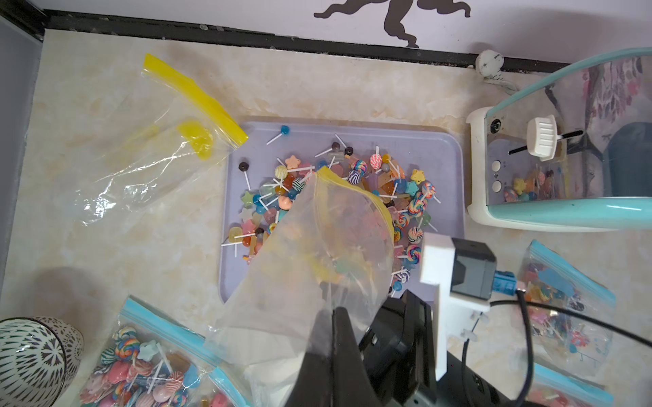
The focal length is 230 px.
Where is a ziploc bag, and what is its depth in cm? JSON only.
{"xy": [170, 132], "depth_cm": 35.3}
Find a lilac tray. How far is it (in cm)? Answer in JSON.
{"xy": [429, 151], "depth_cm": 38.1}
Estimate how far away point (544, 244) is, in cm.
37.9
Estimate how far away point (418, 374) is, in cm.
16.6
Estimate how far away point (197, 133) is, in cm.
35.0
